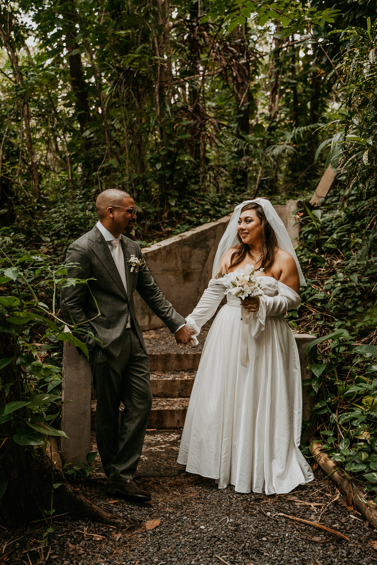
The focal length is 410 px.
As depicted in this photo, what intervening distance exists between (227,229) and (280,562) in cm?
240

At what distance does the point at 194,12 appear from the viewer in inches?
285

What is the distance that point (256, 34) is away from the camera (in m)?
9.35

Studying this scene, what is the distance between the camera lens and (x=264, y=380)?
9.94 feet

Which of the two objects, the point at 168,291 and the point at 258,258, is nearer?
the point at 258,258

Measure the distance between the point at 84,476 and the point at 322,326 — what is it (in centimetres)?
248

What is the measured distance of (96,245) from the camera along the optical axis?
9.29 feet

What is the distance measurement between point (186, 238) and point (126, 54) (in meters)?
3.29

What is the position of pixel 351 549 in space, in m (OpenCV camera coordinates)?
(0.90, 1.48, 2.25)

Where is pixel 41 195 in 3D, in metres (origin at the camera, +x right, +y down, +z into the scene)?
(-2.45, -1.46, 6.80)

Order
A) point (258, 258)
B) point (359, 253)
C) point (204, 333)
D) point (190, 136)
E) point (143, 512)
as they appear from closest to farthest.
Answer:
point (143, 512), point (258, 258), point (359, 253), point (204, 333), point (190, 136)

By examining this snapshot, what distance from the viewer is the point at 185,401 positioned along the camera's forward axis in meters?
3.98

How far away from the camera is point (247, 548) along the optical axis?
89.6 inches

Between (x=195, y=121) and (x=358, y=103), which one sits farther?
(x=195, y=121)

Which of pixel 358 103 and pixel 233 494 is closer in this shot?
pixel 233 494

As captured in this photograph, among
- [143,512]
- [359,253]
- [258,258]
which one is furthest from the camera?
[359,253]

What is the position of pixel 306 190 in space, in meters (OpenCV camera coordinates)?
(2.32, -1.82, 8.02)

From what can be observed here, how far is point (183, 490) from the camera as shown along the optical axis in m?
2.95

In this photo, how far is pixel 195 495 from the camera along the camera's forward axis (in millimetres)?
2859

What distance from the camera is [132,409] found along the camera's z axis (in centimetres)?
284

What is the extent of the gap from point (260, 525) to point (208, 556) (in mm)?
408

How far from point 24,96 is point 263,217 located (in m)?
4.78

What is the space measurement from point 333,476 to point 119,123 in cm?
596
